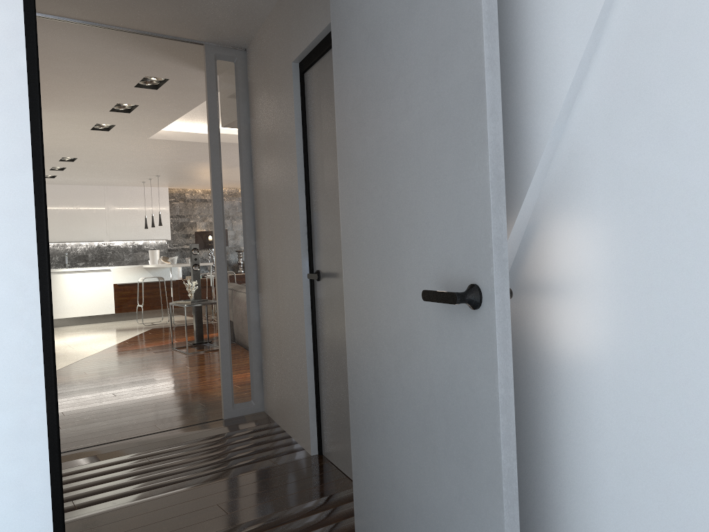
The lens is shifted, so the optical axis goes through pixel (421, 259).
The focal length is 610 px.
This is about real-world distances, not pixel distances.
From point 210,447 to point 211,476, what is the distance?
481 mm

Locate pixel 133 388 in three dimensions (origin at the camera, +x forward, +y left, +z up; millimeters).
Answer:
(5196, 2460, -1094)

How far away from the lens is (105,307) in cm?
1093

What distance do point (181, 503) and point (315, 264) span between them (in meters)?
1.28

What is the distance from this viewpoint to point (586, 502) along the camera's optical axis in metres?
1.37

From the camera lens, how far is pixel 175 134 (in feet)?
23.9

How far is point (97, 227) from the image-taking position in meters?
11.2

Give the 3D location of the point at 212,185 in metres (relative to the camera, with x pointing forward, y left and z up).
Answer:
(4.04, 1.39, 0.49)

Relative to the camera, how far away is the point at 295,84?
3.23 meters

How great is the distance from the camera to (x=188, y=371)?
230 inches

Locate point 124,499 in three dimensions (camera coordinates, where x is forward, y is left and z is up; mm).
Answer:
(2768, 1352, -1090)

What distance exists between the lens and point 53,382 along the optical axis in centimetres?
160

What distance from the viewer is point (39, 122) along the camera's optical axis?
1587mm

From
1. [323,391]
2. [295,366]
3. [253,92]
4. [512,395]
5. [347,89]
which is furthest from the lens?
[253,92]

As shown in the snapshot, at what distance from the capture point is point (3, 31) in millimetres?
1519

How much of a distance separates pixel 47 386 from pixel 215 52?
3031 mm

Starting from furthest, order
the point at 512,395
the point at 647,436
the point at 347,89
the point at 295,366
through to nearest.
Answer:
1. the point at 295,366
2. the point at 347,89
3. the point at 512,395
4. the point at 647,436

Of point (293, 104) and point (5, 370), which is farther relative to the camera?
point (293, 104)

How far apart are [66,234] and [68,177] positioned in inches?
53.8

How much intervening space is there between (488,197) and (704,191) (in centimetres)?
44

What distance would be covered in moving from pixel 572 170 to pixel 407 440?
911mm

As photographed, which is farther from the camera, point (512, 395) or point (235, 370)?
point (235, 370)
